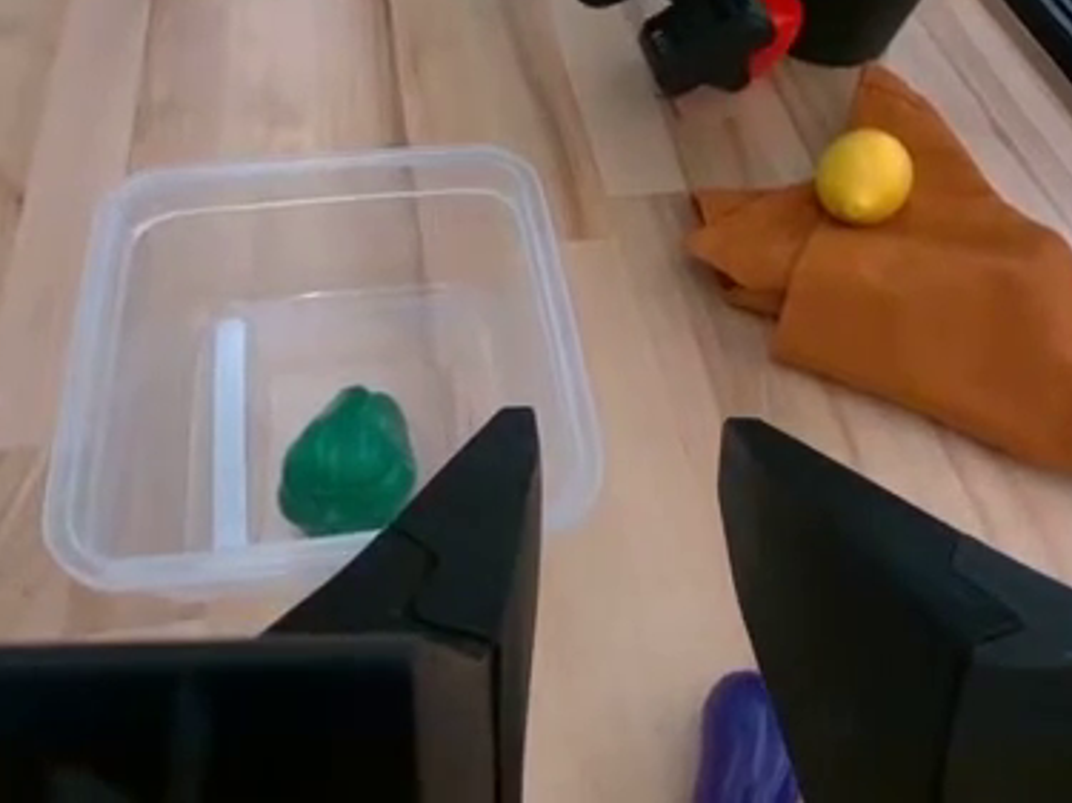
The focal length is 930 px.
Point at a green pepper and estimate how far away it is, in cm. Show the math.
Pixel: (350, 464)
Opposite edges: (297, 525), (404, 418)
Span in pixels = √((404 − 297)² + (525 − 418)²) = 151 px
Actual span ≈ 5.0 cm
Distance from the camera = focal length × actual span / span in pixels = 930 × 5.0 / 151 = 30.8 cm
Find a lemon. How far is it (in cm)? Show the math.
Pixel: (864, 170)
Opposite edges: (816, 177), (913, 177)
Span in pixels = 913 − 816 = 97 px
Actual span ≈ 4.4 cm
Distance from the camera = focal length × actual span / span in pixels = 930 × 4.4 / 97 = 42.2 cm
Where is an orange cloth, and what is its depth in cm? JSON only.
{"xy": [941, 307], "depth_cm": 38.2}
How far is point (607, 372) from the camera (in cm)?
39.7
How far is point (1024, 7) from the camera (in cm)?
58.4
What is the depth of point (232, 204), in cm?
36.9
